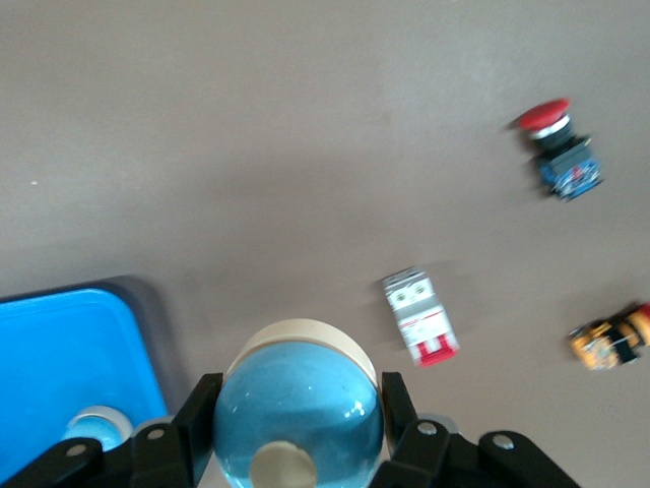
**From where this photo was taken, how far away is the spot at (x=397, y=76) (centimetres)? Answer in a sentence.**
I'd say 33.0 cm.

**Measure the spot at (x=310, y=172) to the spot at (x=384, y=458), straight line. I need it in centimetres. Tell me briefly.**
Just about 25.3 cm.

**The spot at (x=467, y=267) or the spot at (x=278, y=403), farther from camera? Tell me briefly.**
The spot at (x=467, y=267), by depth.

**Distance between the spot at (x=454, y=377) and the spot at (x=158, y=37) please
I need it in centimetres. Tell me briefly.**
Roughly 42.1 cm.

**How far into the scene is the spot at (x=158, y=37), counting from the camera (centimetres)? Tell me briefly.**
Depth: 32.6 cm.

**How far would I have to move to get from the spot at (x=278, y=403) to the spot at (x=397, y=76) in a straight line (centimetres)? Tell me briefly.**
Just about 29.4 cm.

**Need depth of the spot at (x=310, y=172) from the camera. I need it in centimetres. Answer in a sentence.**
It's 35.3 cm away.

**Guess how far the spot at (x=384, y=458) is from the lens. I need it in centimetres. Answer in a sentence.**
I'd estimate 32.8 cm.

